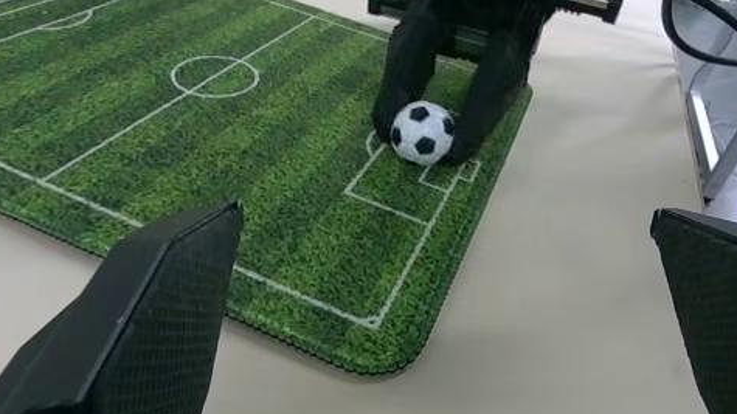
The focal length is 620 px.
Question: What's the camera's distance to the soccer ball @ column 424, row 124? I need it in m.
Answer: 0.21m, roughly.

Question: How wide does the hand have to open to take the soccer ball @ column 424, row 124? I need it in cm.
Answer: About 2cm across.

